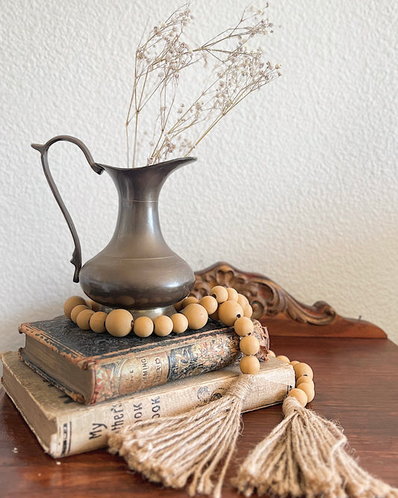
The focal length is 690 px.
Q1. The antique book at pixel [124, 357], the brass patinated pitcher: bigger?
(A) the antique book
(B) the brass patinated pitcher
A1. (A)

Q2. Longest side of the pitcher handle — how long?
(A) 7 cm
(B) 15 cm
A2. (B)

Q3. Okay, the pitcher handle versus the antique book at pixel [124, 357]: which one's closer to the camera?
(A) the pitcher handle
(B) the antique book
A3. (B)

